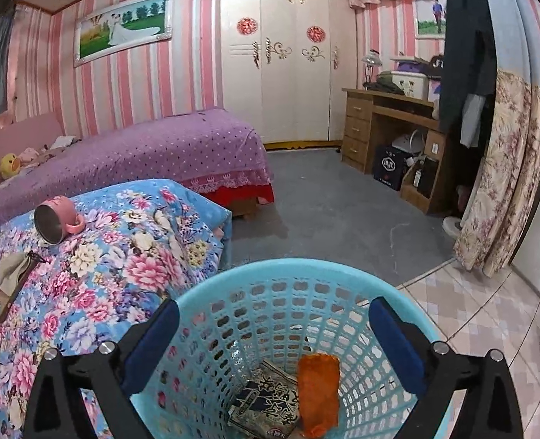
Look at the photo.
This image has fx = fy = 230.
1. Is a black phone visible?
No.
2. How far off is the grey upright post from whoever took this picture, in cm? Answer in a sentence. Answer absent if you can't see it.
absent
3. Point to a blue basket, then give the depth in cm. Answer absent if you can't see it.
(234, 274), 22.1 centimeters
